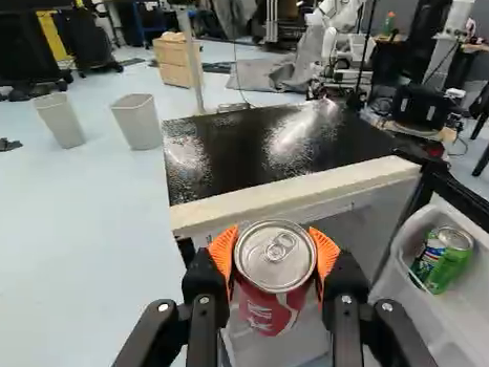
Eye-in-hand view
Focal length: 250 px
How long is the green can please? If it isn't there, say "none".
12 centimeters
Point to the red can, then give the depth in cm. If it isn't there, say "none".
(276, 277), 16 centimeters
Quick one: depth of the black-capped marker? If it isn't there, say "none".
none
